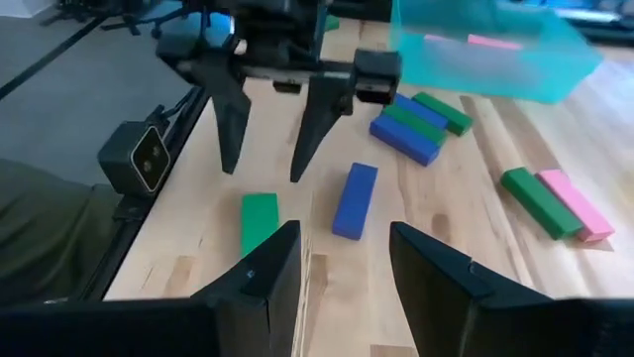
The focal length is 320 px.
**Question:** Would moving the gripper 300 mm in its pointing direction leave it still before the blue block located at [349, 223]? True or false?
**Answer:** False

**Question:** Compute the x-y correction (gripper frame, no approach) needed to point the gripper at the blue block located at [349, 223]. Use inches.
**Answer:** 0.4 right / 2.7 down

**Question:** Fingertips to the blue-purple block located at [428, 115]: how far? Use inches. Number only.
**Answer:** 11.7

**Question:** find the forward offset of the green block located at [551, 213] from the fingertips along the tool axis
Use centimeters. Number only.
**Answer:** 16.1

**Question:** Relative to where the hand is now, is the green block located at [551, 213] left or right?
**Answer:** right

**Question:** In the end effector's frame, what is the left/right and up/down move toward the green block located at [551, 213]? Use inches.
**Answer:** 7.6 right / 2.9 down

